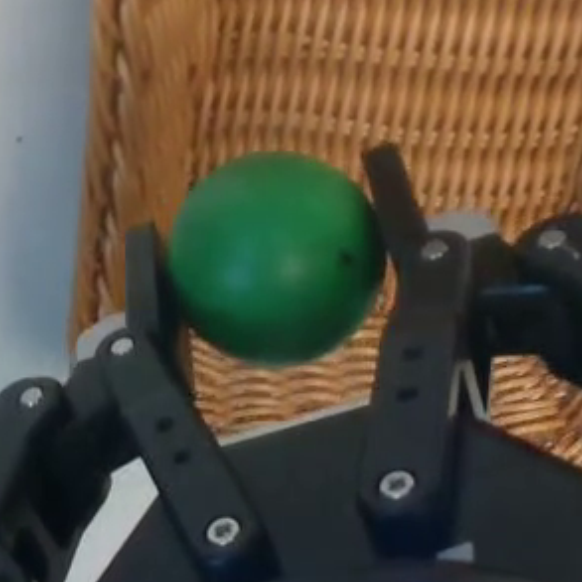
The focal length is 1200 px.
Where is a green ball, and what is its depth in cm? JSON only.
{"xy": [277, 255], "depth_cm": 19.4}
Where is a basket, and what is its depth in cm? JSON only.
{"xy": [551, 62], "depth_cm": 36.9}
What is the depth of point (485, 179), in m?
0.398
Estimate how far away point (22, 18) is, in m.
0.377
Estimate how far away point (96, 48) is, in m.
0.318
